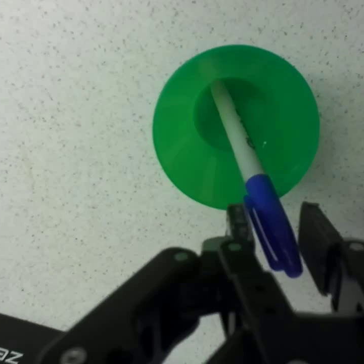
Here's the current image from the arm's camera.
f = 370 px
I'm wondering how far point (12, 95) is from the marker at (234, 131).
A: 6.2 inches
B: 4.4 inches
C: 12.3 inches
D: 8.8 inches
A
nearer the camera? point (86, 163) or the marker at (234, 131)
A: the marker at (234, 131)
B: point (86, 163)
A
Find the depth of the cup at (283, 117).
A: 2.2 inches
B: 8.1 inches
C: 4.2 inches
D: 15.6 inches
B
What's the distance from my viewpoint to point (12, 95)?
A: 3.9 inches
B: 6.3 inches
C: 10.3 inches
C
Can you tell how far point (18, 243) is from the camera?
A: 11.6 inches
B: 20.2 inches
C: 60.8 inches
D: 35.1 inches
A
I need to know if point (305, 23) is closer than 13 inches to the camera.
A: Yes
B: No
A
At what distance from the camera does point (12, 289) appear?
A: 24.6 inches
B: 6.0 inches
C: 12.2 inches
C
